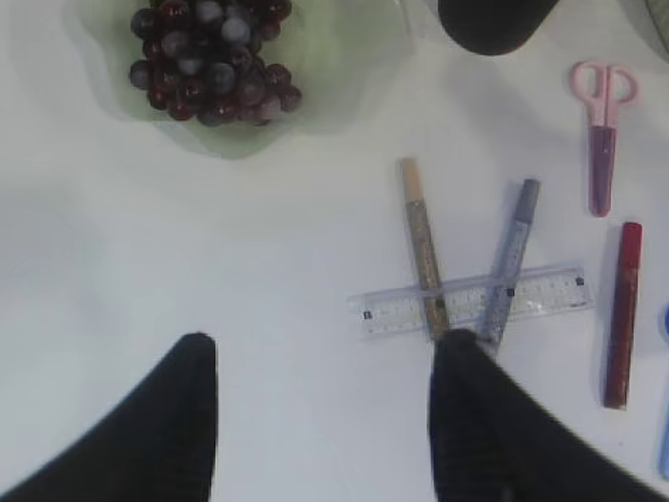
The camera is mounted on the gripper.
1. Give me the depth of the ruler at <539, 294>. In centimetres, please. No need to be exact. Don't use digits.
forty-nine centimetres
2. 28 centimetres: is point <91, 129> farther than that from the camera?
yes
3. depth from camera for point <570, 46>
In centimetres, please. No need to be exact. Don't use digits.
fifty-four centimetres
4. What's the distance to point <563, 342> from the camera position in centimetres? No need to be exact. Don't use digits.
forty-nine centimetres
